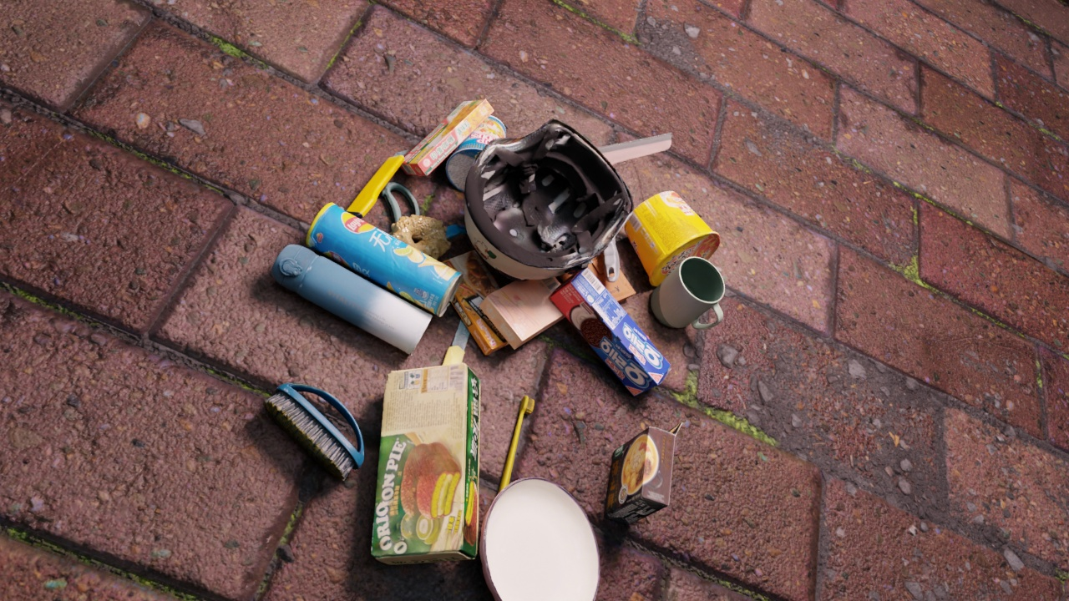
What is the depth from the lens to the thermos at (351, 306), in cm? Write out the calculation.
Edge pixels: (276, 256), (422, 335)
True size across the line of sight ≈ 22.7 cm
Size in pixels = sqrt((422 - 276)^2 + (335 - 256)^2) = 166 px
Focal length ≈ 770 px
Depth = focal length * true size / size in pixels = 770 * 22.7 / 166 = 105.3 cm
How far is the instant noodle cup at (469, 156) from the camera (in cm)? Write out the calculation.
Edge pixels: (499, 118), (448, 182)
True size across the line of sight ≈ 13.2 cm
Size in pixels = sqrt((499 - 448)^2 + (182 - 118)^2) = 82 px
Depth = focal length * true size / size in pixels = 770 * 13.2 / 82 = 124.0 cm
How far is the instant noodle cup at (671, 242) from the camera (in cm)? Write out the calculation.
Edge pixels: (645, 271), (718, 233)
True size across the line of sight ≈ 13.8 cm
Size in pixels = sqrt((718 - 645)^2 + (271 - 233)^2) = 82 px
Depth = focal length * true size / size in pixels = 770 * 13.8 / 82 = 129.6 cm
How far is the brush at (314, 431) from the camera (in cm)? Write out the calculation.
Edge pixels: (279, 384), (362, 464)
True size across the line of sight ≈ 14.4 cm
Size in pixels = sqrt((362 - 279)^2 + (464 - 384)^2) = 115 px
Depth = focal length * true size / size in pixels = 770 * 14.4 / 115 = 96.4 cm
